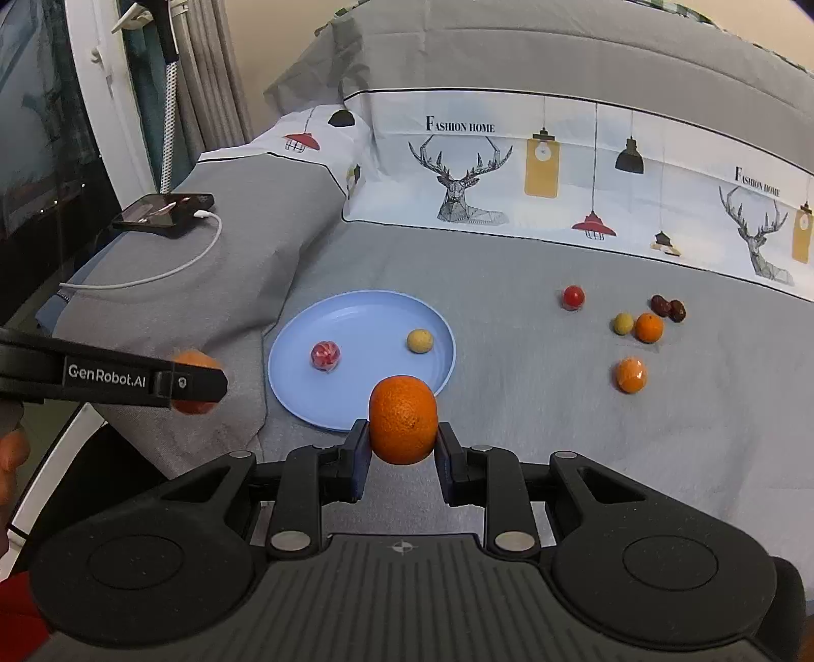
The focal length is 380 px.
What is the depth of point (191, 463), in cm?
28.5
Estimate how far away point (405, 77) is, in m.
0.591
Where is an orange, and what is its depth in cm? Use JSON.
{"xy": [402, 412], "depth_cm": 12.8}
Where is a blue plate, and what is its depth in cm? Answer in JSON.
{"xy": [369, 323], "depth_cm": 45.4}
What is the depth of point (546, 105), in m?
0.556
